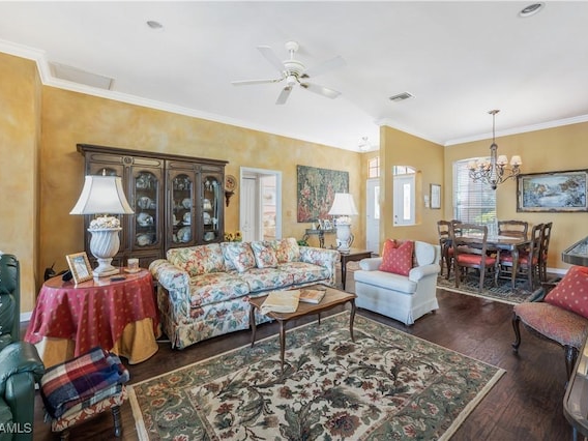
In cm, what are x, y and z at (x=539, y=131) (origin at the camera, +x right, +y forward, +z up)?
(494, 568, 178)

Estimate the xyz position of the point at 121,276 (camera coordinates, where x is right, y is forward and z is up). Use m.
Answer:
(-1.48, 2.40, -0.48)

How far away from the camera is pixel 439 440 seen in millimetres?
1567

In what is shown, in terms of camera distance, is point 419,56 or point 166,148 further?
point 166,148

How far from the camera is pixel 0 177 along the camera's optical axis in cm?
296

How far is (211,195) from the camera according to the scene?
467 centimetres

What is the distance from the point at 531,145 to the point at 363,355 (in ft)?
19.8

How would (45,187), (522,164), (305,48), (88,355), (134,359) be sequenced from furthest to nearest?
(522,164), (45,187), (305,48), (134,359), (88,355)

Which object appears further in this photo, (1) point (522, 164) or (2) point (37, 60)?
(1) point (522, 164)

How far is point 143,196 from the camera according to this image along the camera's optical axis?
401cm

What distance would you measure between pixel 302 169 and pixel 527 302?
15.6 feet

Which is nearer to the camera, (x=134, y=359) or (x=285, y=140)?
(x=134, y=359)

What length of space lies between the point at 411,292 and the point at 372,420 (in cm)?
165

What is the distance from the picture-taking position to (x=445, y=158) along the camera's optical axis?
22.9 feet

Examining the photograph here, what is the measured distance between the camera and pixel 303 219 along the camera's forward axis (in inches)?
258

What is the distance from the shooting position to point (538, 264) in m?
4.74

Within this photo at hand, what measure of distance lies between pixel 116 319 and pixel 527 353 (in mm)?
3547

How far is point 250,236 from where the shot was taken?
6446 millimetres

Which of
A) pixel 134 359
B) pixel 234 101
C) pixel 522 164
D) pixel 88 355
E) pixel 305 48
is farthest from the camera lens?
pixel 522 164

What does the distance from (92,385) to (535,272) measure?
6312mm

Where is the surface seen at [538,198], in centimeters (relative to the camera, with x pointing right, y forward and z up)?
(495, 571, 45)

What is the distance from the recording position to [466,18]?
2495 millimetres

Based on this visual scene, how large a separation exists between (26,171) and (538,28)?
5.42 metres
